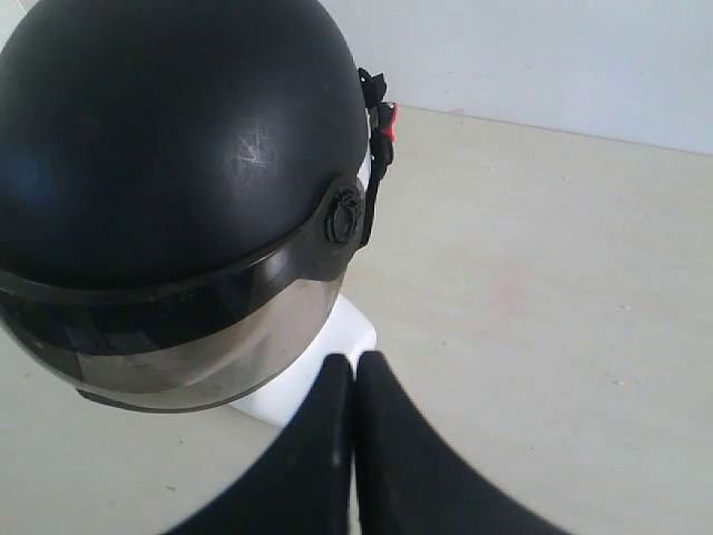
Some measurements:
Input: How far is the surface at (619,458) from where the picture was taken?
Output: Around 476 mm.
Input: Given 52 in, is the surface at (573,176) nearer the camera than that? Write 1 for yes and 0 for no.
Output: 1
